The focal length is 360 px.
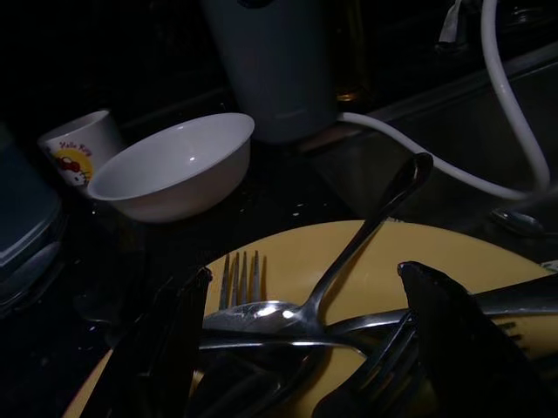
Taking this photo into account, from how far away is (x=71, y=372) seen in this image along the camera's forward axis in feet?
0.632

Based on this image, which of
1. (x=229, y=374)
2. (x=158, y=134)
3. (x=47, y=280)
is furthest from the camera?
(x=158, y=134)

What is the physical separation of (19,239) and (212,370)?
268mm

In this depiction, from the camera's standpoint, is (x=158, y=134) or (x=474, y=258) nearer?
(x=474, y=258)

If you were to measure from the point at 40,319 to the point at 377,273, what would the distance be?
0.738 feet

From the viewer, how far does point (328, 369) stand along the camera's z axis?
147mm

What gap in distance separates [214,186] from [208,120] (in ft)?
0.373

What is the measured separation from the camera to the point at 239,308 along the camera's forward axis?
0.551 ft

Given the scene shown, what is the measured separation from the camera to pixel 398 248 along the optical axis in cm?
17.7

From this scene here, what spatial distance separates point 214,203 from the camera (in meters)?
0.286

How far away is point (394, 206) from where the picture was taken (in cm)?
19.3

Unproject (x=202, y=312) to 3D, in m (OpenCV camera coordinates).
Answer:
(-0.024, 0.031, 0.106)

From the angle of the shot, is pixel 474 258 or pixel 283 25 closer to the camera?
pixel 474 258

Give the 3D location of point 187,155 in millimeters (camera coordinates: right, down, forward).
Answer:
(-96, -55, 353)

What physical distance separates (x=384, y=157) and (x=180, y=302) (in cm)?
35.4

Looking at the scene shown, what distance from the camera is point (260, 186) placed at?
308 mm

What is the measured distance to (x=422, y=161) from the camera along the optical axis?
0.705ft

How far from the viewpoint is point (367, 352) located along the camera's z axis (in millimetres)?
135

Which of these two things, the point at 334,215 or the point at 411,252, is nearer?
the point at 411,252

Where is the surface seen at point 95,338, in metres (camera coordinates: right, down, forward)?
(-0.112, 0.077, 0.209)

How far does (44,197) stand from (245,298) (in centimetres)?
30.3

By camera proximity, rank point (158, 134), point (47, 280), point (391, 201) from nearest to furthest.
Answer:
point (391, 201) → point (47, 280) → point (158, 134)

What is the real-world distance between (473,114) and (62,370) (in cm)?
48.0
